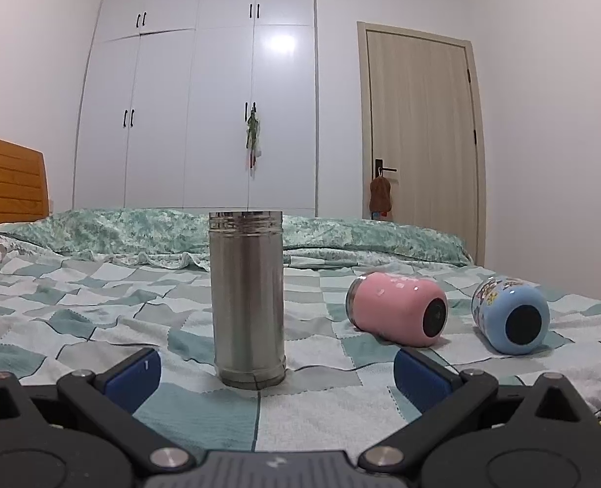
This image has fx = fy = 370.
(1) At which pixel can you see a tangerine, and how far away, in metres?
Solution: I don't see the tangerine anywhere in the frame.
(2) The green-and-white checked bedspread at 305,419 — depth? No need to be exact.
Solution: It's about 0.2 m away.
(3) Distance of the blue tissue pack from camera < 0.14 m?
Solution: The camera can't see the blue tissue pack from here.
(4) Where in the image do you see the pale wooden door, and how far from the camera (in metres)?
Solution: 420,129, 2.3 m
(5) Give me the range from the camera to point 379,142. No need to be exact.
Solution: Estimated at 2.3 m.
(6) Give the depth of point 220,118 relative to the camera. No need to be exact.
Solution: It's about 2.3 m away.
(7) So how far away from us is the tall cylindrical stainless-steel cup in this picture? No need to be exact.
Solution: Somewhere near 0.3 m.
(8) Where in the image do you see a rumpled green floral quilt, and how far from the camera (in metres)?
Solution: 329,235, 1.2 m
